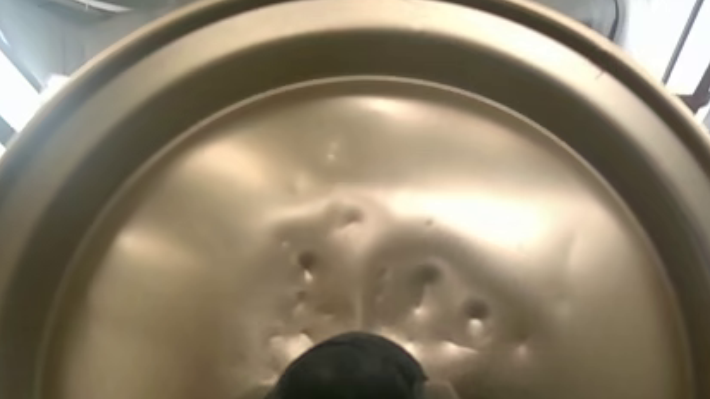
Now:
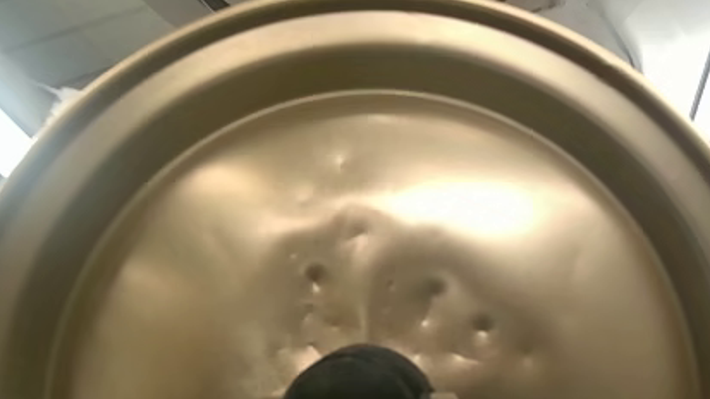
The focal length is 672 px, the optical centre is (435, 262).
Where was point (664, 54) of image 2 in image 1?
[651, 3]
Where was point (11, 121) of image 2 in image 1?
out of view
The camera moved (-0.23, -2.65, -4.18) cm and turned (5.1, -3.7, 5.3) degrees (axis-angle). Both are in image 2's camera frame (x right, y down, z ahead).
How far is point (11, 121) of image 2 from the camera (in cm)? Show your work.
Match in image 1: out of view, so can't triangulate
Depth by eye: about 142.8 cm
